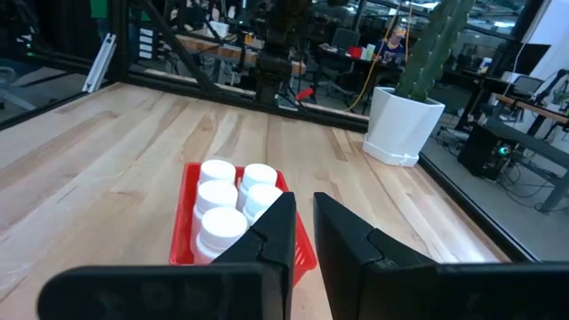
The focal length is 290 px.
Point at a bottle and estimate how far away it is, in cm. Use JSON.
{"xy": [265, 192], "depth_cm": 24.9}
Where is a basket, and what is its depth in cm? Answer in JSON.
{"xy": [180, 253], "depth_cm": 22.8}
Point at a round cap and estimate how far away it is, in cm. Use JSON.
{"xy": [224, 221], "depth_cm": 23.1}
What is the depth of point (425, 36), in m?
0.547
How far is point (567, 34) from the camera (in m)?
3.217
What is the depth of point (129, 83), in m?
0.716
